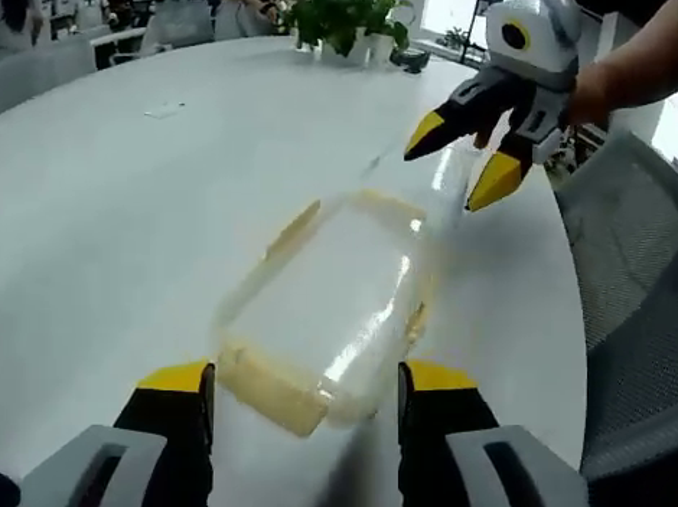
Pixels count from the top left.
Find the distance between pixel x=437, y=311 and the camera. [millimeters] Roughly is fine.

202 millimetres.

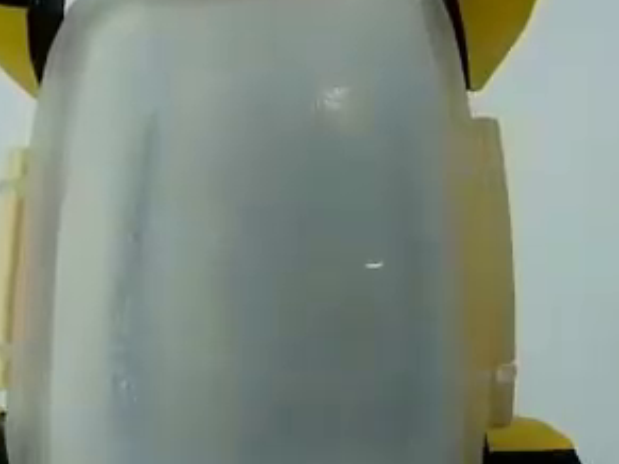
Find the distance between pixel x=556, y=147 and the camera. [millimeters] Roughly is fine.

158 millimetres.

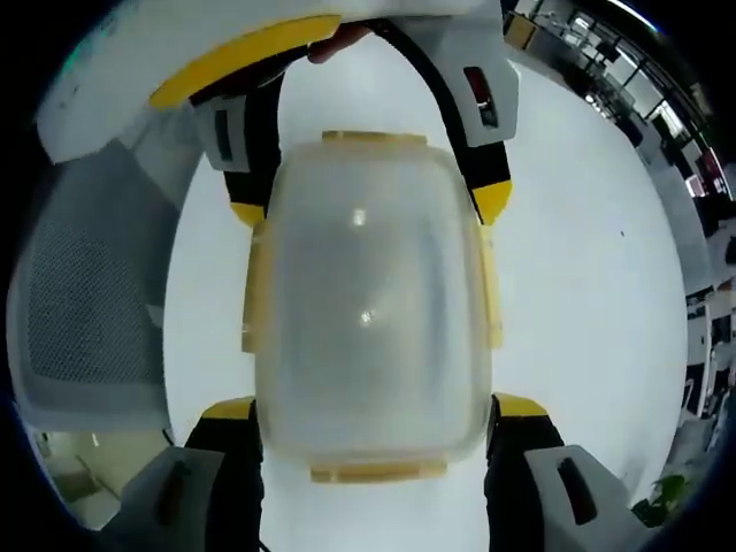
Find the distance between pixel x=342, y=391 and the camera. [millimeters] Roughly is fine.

126 millimetres.

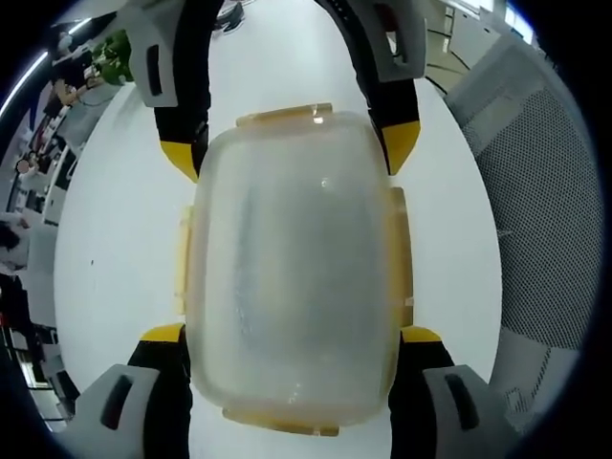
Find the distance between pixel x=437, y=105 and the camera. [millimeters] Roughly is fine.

174 millimetres.

